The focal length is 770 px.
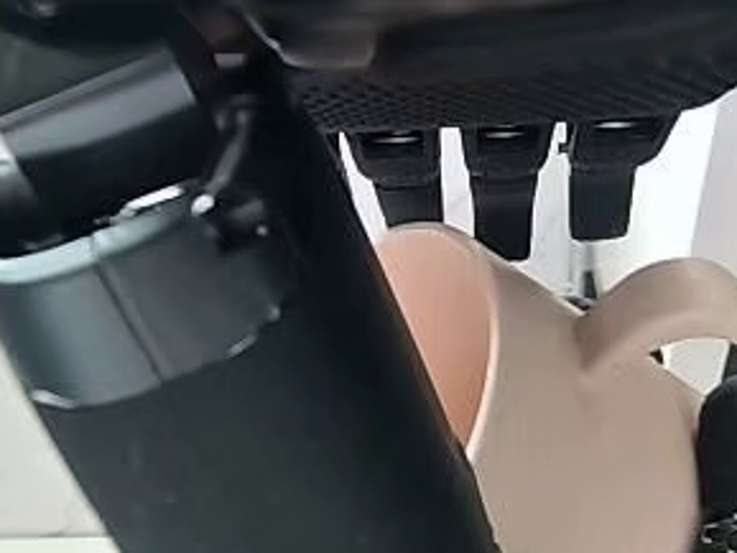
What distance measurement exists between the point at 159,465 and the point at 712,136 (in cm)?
39.1

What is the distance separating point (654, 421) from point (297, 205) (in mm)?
105

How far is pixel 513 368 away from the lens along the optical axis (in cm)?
12.2

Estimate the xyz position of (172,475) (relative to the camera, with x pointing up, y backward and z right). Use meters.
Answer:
(-0.016, -0.063, -0.016)

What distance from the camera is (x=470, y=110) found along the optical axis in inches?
3.52

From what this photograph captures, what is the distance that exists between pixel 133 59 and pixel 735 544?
0.131 m

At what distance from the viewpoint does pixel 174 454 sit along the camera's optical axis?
0.204 ft

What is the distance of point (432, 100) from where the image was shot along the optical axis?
8.5cm

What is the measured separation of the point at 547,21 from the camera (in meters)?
0.056

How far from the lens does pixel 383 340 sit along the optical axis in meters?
0.068

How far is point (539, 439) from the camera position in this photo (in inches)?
4.90

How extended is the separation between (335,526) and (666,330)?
0.291 ft

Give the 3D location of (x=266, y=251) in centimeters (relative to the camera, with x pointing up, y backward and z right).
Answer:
(0.2, -5.9, -0.8)

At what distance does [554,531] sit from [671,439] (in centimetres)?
3.3

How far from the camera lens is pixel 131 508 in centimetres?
6.5

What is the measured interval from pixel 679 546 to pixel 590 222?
0.067m

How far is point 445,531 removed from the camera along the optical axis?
0.071m

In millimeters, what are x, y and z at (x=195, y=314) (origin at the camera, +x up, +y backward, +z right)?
(-3, -59, -13)
